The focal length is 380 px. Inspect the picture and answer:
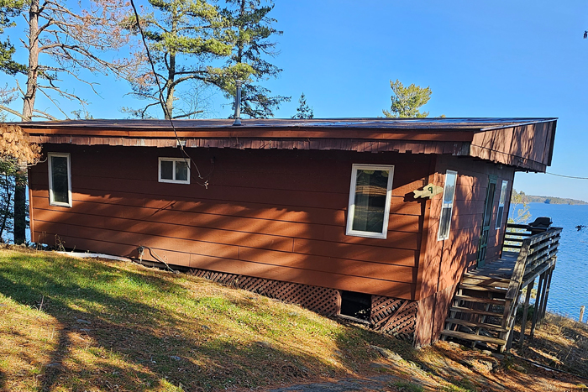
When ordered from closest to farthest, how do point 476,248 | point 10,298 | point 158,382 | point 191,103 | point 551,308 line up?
point 158,382 < point 10,298 < point 476,248 < point 191,103 < point 551,308

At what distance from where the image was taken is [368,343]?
19.7 ft

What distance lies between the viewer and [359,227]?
6598 millimetres

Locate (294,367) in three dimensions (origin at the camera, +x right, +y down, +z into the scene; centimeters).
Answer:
(0, 197, 435)

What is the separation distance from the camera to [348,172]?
6559 mm

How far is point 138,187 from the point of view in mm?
8336

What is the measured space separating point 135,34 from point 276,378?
14614 mm

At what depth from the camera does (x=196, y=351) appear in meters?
4.14

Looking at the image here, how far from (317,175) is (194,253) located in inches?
126

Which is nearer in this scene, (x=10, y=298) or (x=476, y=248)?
(x=10, y=298)

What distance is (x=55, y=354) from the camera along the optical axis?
333 centimetres

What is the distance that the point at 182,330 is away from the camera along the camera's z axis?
4688 millimetres

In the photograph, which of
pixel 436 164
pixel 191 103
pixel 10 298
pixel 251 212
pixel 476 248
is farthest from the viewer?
pixel 191 103

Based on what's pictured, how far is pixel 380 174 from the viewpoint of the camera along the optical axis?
6.38 meters

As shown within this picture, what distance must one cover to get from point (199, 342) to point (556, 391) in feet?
19.9

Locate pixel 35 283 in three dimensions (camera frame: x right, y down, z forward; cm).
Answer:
(-378, 128, 553)

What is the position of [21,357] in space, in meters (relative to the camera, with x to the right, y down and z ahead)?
(-2.28, 1.35, 3.16)

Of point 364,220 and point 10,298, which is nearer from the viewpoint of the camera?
point 10,298

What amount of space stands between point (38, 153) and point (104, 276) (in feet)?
13.2

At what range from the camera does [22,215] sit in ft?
44.3

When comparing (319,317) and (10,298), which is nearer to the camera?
(10,298)

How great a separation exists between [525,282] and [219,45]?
14693mm

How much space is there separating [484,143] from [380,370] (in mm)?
3657
